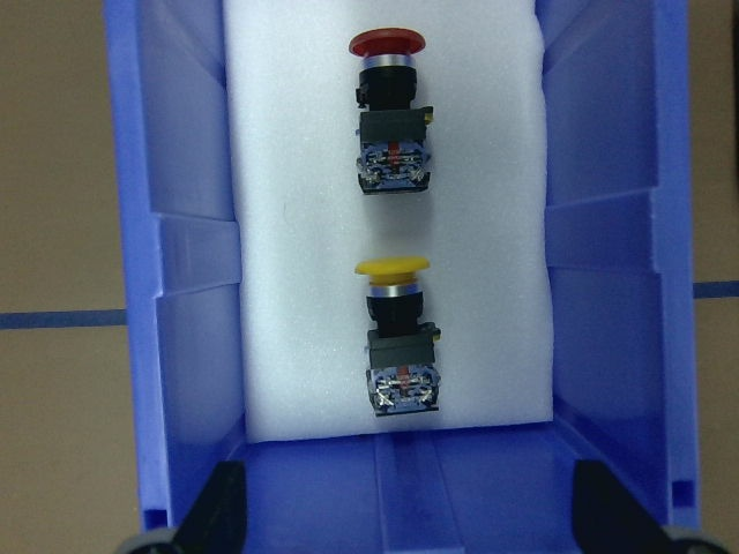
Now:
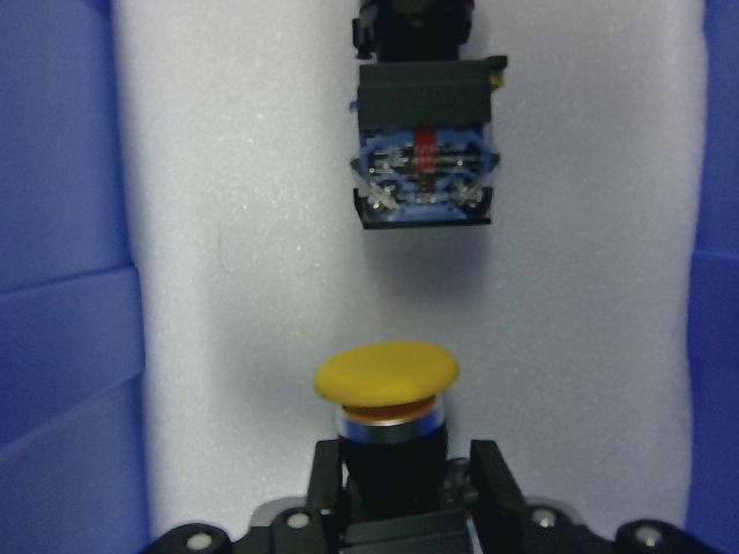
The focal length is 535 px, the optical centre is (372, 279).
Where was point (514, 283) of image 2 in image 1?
[447, 227]
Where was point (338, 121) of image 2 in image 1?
[349, 140]
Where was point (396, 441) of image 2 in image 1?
[383, 298]
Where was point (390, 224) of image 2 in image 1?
[377, 190]
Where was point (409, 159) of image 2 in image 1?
[386, 157]
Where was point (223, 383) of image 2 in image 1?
[286, 287]
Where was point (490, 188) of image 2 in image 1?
[428, 172]
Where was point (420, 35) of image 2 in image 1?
[390, 96]
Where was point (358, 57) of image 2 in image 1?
[359, 107]
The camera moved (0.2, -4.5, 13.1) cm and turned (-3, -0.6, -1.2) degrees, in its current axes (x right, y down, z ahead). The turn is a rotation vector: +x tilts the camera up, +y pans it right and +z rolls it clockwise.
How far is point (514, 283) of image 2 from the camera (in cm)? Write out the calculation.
Same point in image 1: (447, 227)
Lens distortion: small
Without the rotation = (447, 227) rotated by (3, 0.6, 1.2) degrees = (455, 200)
Parallax in y = 200 - 283 = -83 px
Pixels from centre = 200 - 279 = -79 px
Depth = (focal length · move down - pixels from centre · move ahead) / parallax = (535 · (-4.5) - (-79) · 13.1) / (-83) = (-2407.5 - (-1034.9)) / (-83) = -1372.6 / (-83) = 16.5 cm
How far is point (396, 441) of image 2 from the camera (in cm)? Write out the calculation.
Same point in image 1: (383, 298)
Lens distortion: small
Without the rotation = (383, 298) rotated by (3, 0.6, 1.2) degrees = (388, 270)
Parallax in y = 270 - 441 = -171 px
Pixels from centre = 270 - 279 = -9 px
Depth = (focal length · move down - pixels from centre · move ahead) / parallax = (535 · (-4.5) - (-9) · 13.1) / (-171) = (-2407.5 - (-117.9)) / (-171) = -2289.6 / (-171) = 13.4 cm
